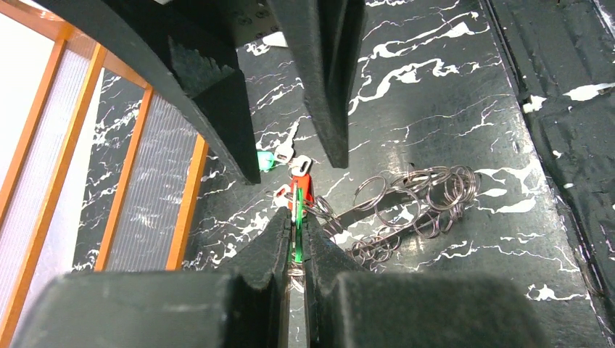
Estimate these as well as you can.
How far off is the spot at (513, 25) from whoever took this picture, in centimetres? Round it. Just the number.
28

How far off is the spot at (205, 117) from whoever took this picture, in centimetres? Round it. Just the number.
14

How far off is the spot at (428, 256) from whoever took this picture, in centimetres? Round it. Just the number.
26

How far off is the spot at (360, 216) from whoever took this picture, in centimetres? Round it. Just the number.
30

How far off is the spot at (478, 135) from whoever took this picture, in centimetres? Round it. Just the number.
27

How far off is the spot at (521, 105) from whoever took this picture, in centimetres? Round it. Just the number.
26

